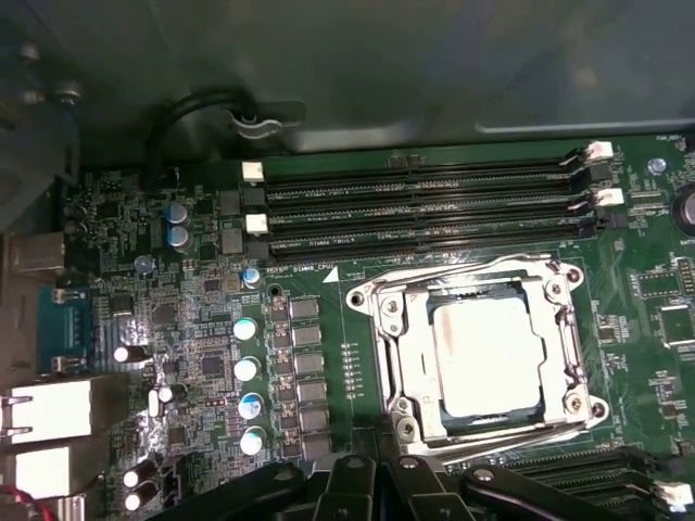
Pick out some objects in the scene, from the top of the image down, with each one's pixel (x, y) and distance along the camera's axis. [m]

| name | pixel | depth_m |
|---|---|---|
| black cable | [239, 101] | 0.142 |
| black RAM slot | [529, 167] | 0.188 |
| black RAM slot | [371, 193] | 0.179 |
| black RAM slot | [558, 210] | 0.186 |
| silver cylindrical capacitor | [176, 214] | 0.164 |
| silver cylindrical capacitor | [179, 238] | 0.163 |
| black RAM slot | [481, 239] | 0.181 |
| silver cylindrical capacitor | [251, 276] | 0.163 |
| silver cylindrical capacitor | [245, 328] | 0.160 |
| silver cylindrical capacitor | [123, 353] | 0.151 |
| green motherboard | [239, 360] | 0.164 |
| silver cylindrical capacitor | [247, 368] | 0.157 |
| silver cylindrical capacitor | [166, 394] | 0.150 |
| silver cylindrical capacitor | [250, 406] | 0.154 |
| silver cylindrical capacitor | [252, 441] | 0.153 |
| black RAM slot | [633, 458] | 0.166 |
| silver cylindrical capacitor | [146, 469] | 0.149 |
| silver cylindrical capacitor | [141, 495] | 0.144 |

